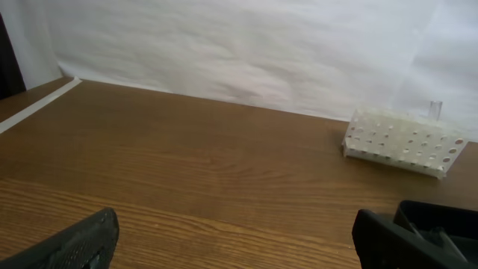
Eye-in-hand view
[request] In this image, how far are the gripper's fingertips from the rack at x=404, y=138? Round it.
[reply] ~45 centimetres
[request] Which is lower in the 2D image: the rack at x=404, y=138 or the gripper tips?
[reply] the gripper tips
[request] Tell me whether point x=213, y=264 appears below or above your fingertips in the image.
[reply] below
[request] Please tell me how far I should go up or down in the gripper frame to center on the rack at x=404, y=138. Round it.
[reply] 12 centimetres down
